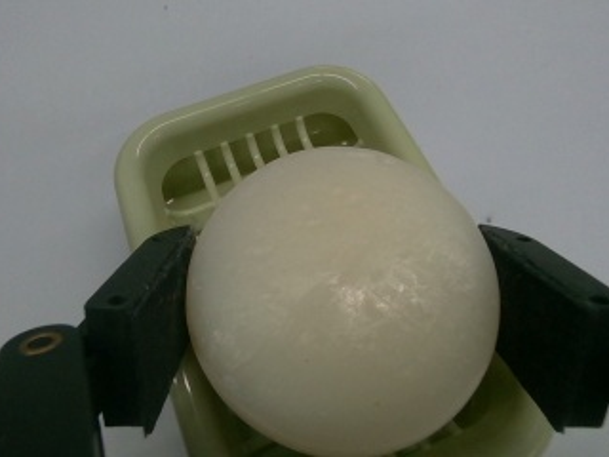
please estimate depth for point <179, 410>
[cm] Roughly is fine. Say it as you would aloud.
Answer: nine centimetres
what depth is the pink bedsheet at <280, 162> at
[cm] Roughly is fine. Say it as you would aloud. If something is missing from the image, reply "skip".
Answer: skip
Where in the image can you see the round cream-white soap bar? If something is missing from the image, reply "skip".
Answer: <343, 301>
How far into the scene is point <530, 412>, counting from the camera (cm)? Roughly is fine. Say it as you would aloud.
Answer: eight centimetres
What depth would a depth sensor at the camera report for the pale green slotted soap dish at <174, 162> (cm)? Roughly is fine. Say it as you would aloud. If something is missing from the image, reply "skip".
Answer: thirteen centimetres
